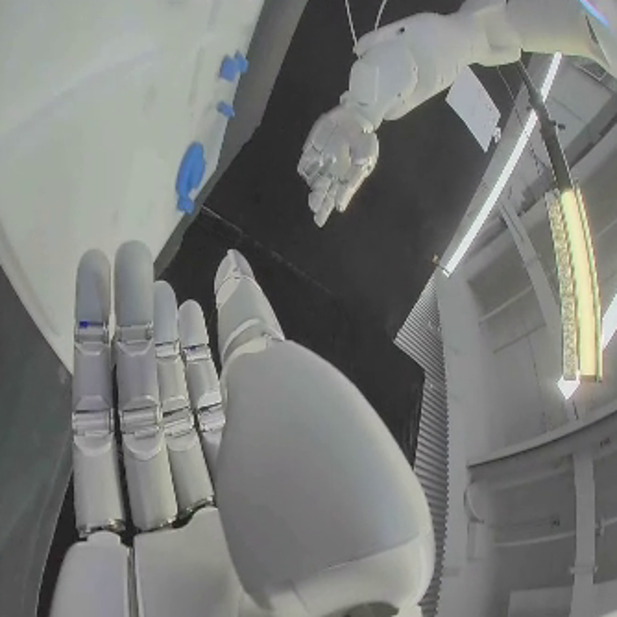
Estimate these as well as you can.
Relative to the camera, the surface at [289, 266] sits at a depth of 44.4 in.
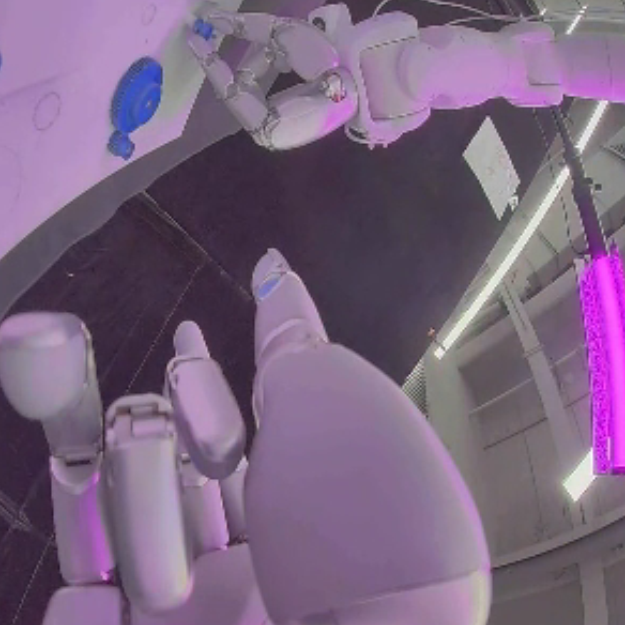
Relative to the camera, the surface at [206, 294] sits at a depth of 36.5 in.
